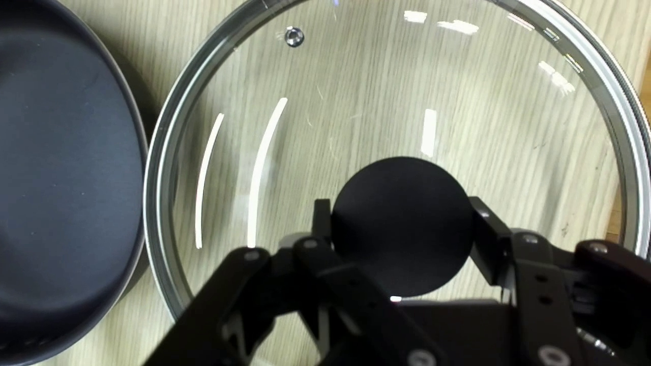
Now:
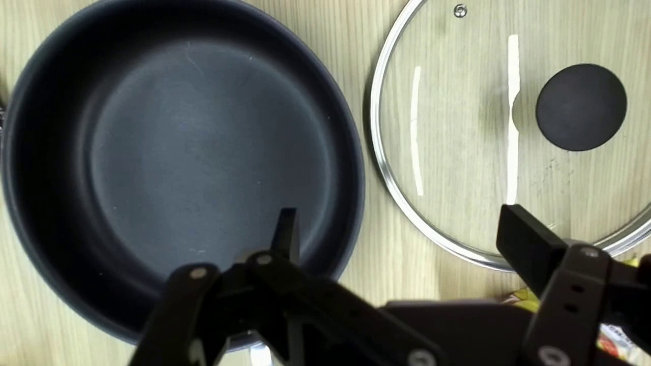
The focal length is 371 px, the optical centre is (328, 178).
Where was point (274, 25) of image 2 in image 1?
[85, 33]
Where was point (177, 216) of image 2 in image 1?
out of view
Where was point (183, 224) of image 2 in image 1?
[1, 219]
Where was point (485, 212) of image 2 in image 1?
hidden
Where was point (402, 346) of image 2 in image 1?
on the gripper
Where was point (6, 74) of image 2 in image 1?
out of view
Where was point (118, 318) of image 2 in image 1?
out of view
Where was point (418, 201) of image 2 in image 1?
hidden
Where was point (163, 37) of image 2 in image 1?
[9, 21]
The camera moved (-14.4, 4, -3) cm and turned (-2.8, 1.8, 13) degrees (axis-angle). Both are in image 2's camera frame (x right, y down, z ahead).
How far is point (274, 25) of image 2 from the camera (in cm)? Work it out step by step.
Same point in image 1: (85, 33)
Lens distortion: small
Without the rotation = (85, 33) rotated by (2.8, -1.8, -13) degrees = (34, 71)
Disparity in x = 34 − 274 = -240 px
Pixels from centre = 34 − 328 = -294 px
Depth = (focal length × move right − pixels from centre × move ahead) / disparity = (371 × (-14.4) − (-294) × (-3)) / (-240) = (-5342.4 − 882) / (-240) = -6224.4 / (-240) = 25.9 cm
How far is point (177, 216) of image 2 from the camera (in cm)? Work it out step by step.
Same point in image 1: out of view, so can't triangulate
Depth by eye ≈ 34.2 cm
